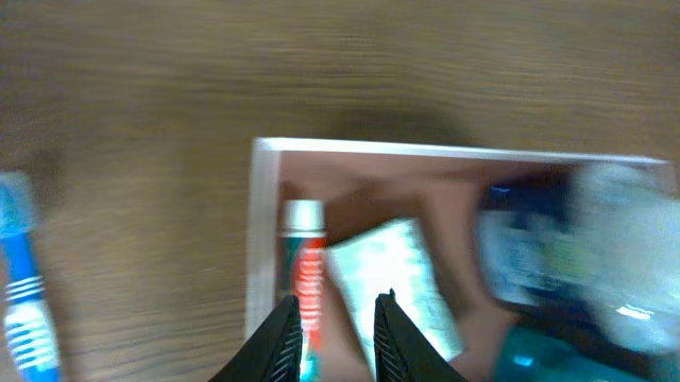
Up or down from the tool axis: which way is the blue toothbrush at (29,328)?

Down

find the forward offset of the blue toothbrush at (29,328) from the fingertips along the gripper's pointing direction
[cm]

~5.9 cm

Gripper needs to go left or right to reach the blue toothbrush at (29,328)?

Left

